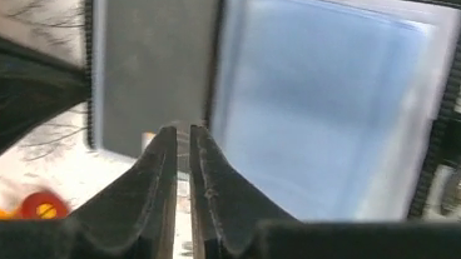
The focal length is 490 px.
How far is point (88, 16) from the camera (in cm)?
22.6
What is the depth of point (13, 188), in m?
0.292
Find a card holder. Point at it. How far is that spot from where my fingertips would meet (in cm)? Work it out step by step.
Where the fingertips would meet: at (182, 139), depth: about 14.9 cm
Card holder: at (321, 80), depth: about 18.5 cm
Ahead = object depth - fingertip depth = 18.5 - 14.9 = 3.6 cm
Right of the fingertips: about 5.2 cm
Down from the fingertips: about -1.7 cm
Total distance = sqrt(ahead^2 + right^2 + down^2) = sqrt(3.6^2 + 5.2^2 + (-1.7)^2) = 6.5 cm
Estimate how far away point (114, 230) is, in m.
0.074
